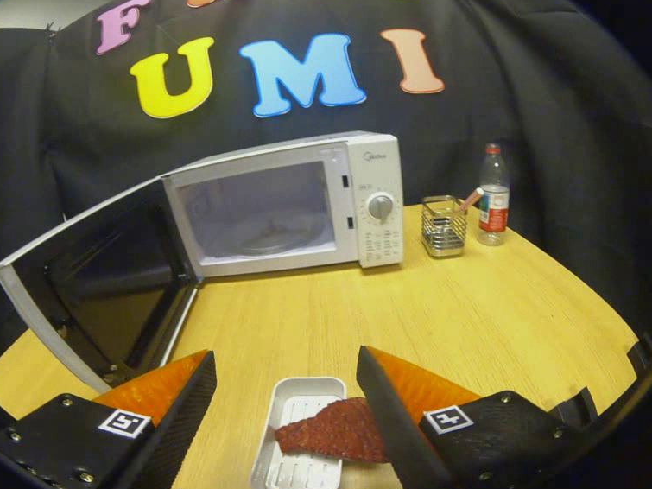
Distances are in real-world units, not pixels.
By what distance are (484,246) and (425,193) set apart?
403mm

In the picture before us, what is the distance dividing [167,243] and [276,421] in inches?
13.46

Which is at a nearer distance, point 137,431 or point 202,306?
point 137,431

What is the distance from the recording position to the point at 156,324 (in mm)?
307

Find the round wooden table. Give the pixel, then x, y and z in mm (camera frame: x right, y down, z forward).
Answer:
(470, 319), at (196, 112, 332)

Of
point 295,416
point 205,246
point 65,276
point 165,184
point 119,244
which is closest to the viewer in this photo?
point 65,276

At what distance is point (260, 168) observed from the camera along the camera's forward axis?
0.394 m

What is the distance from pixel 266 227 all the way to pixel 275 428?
0.407m

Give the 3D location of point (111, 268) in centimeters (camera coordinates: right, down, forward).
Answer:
(-23.0, 3.0, 24.2)

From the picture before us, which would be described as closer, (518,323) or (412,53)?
(518,323)

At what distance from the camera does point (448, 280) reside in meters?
0.426

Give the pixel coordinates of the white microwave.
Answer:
(288,202)

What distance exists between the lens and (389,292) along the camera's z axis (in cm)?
41.9

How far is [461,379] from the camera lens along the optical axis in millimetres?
245

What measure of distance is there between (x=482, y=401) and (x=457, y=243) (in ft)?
1.533

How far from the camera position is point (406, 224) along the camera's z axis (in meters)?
0.649

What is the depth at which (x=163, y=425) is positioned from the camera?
6.0 cm

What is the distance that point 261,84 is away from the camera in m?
0.705

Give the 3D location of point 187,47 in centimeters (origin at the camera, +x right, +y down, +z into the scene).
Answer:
(-41.6, -74.7, 61.7)
